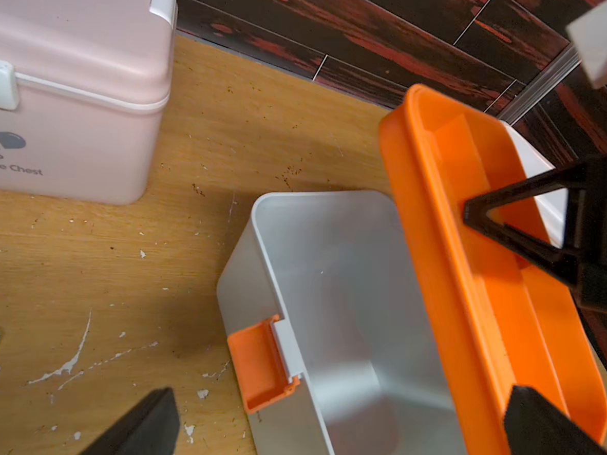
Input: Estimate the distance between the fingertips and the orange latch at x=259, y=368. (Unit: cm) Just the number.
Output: 13.4
